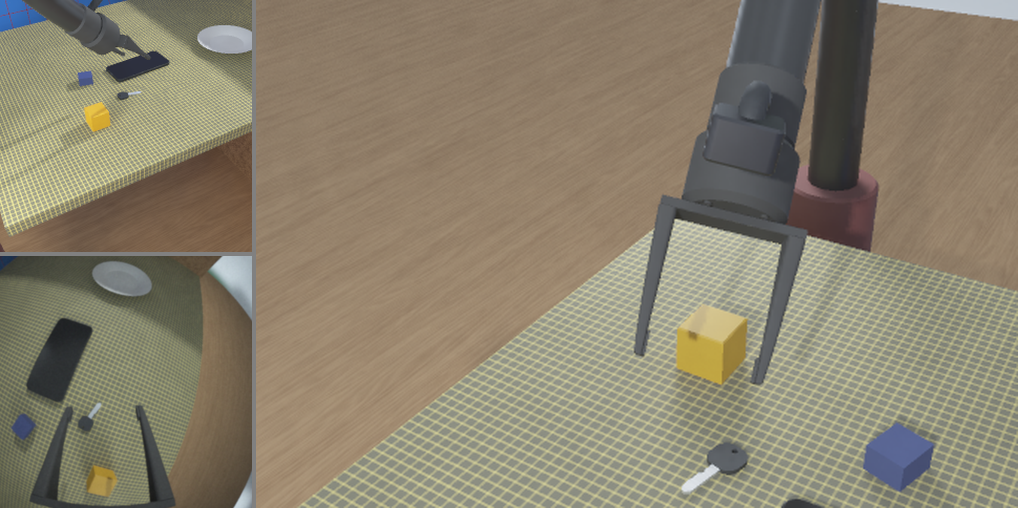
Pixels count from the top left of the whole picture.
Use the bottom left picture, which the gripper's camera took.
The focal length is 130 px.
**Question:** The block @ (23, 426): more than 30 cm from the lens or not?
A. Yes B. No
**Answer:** B

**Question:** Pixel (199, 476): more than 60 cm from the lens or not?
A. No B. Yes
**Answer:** B

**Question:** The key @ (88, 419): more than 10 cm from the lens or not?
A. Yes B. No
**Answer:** A

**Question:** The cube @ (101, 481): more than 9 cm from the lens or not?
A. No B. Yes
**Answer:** B

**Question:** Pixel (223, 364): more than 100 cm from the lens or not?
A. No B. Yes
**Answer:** B

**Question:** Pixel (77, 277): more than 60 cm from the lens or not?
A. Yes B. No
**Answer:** B

